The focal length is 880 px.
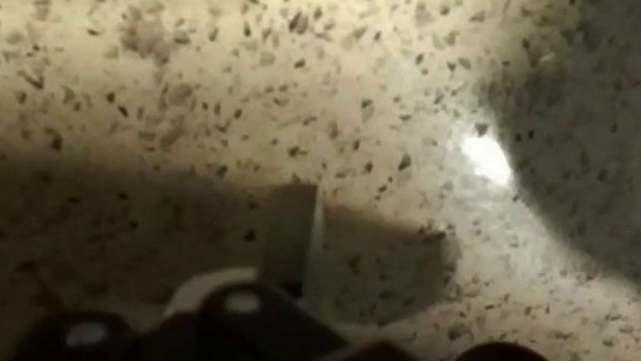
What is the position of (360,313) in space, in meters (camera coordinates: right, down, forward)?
(0.011, 0.037, 0.247)

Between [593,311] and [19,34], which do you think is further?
[593,311]

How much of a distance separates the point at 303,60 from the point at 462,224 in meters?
0.06

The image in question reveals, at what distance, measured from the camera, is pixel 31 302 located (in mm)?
233

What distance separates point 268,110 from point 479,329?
91mm

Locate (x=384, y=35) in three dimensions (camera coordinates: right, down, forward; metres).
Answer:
(0.016, -0.036, 0.213)

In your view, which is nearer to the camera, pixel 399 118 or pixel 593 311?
pixel 399 118

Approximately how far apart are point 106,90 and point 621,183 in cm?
13.8

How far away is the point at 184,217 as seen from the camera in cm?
22.8

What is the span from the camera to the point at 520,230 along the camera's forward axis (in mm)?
241

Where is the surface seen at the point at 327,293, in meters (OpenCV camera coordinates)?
(0.002, 0.030, 0.242)

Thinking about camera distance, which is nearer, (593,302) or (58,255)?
(58,255)

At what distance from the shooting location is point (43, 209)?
22.2 cm

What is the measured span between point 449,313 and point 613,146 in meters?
0.07

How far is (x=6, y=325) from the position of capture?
235 mm

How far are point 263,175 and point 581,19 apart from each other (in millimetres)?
90

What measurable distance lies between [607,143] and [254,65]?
0.319ft

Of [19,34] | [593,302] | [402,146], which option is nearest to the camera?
[19,34]

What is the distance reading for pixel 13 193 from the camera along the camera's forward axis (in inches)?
8.65

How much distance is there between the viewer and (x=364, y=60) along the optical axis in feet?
0.71

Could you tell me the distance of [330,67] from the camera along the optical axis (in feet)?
0.71

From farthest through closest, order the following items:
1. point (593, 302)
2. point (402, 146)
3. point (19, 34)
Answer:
point (593, 302)
point (402, 146)
point (19, 34)

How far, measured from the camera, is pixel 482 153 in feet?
0.76
